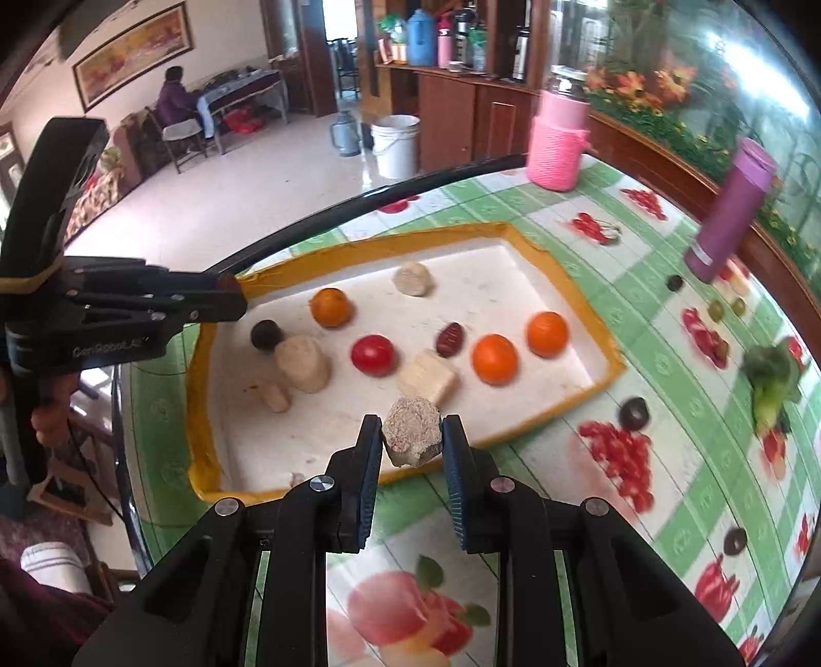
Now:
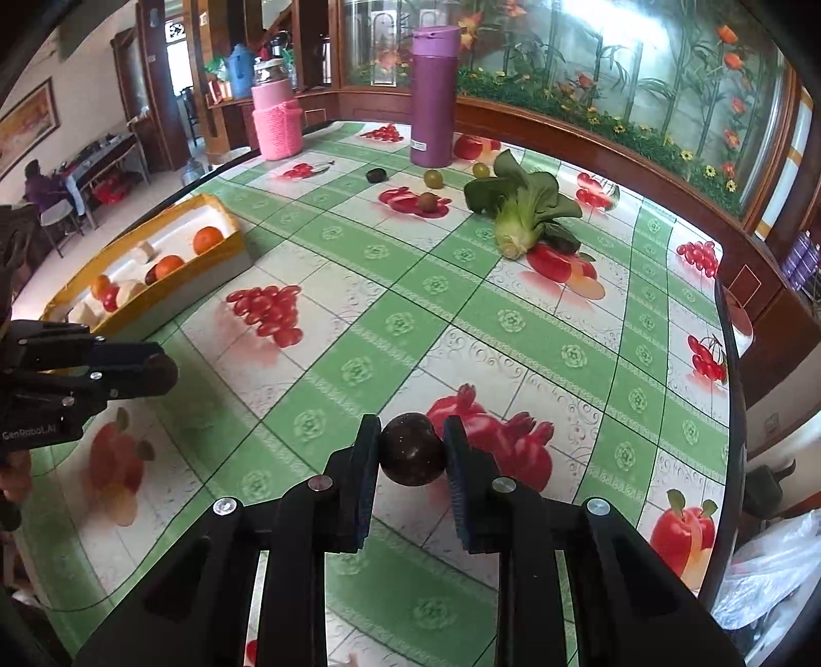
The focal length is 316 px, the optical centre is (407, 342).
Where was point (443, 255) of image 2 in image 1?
[729, 425]
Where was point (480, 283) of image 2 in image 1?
[743, 461]
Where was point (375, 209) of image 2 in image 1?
[684, 338]
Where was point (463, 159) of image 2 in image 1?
[721, 279]
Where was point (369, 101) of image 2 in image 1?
hidden
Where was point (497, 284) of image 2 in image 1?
[749, 463]
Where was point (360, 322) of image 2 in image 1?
[688, 494]
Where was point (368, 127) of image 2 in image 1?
[626, 181]
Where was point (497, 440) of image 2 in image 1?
[719, 592]
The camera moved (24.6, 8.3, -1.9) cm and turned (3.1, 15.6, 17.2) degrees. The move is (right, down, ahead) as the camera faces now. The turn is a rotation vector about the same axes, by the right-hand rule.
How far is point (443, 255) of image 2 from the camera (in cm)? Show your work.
Same point in image 1: (729, 425)
Lens distortion: too large to triangulate
Depth by eye ≈ 28.4 cm
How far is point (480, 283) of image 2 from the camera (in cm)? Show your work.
Same point in image 1: (743, 461)
Lens distortion: too large to triangulate
Depth by eye ≈ 26.3 cm
